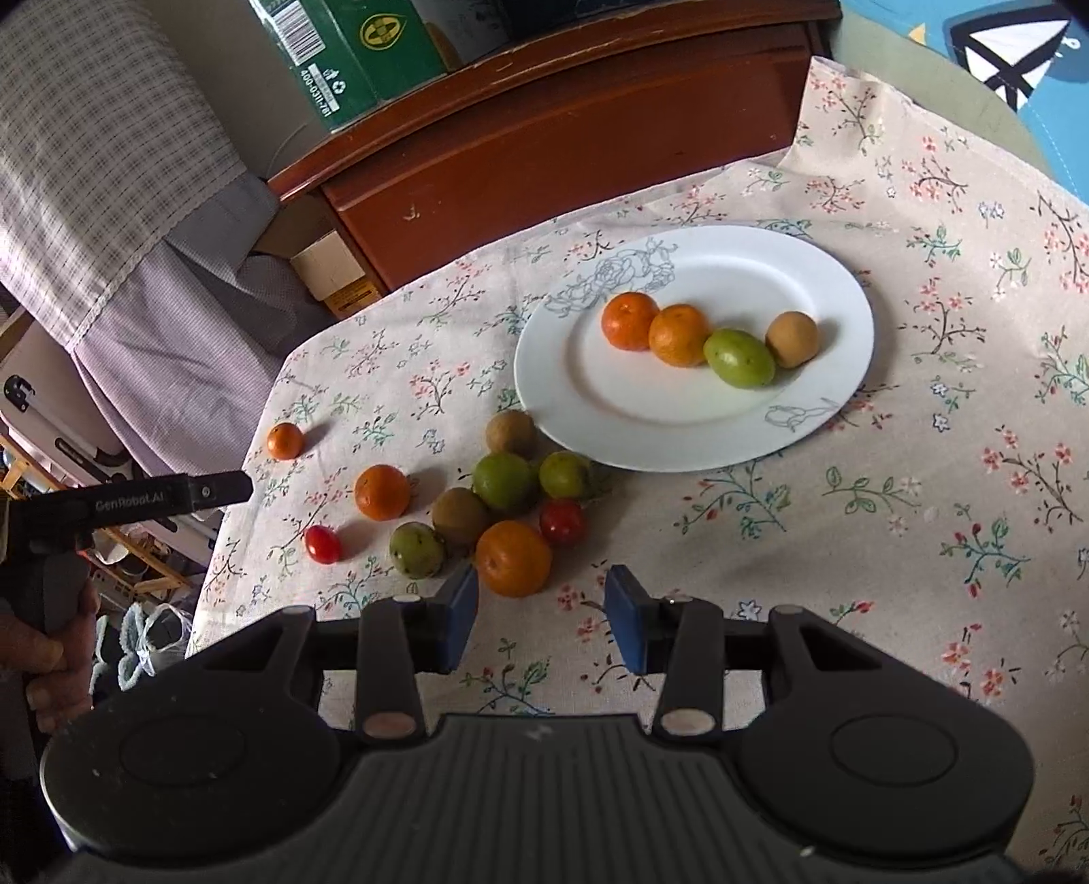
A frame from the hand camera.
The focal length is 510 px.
Operator: Sweeping the cherry tomato at 561,517 farther from the green plum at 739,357: fingers go on which side of the cherry tomato at 561,517, right or left, in the camera view?
Robot: right
Operator: Were the green plum swapped with the cherry tomato at 561,517, would the green plum move toward the left side of the frame?
Robot: yes
